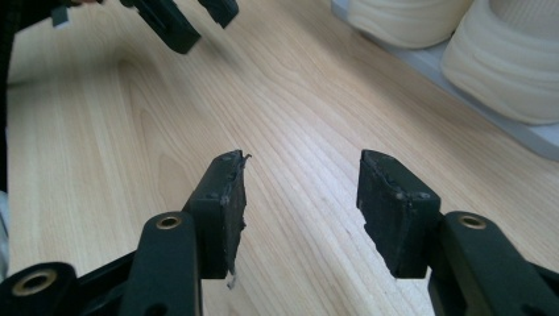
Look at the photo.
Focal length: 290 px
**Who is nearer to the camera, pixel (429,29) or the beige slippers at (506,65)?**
the beige slippers at (506,65)

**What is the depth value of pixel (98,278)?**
approx. 6.2 centimetres

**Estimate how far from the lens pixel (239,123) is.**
approx. 22.9 centimetres

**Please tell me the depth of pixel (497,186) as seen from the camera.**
approx. 16.9 centimetres

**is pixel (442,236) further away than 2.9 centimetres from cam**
yep

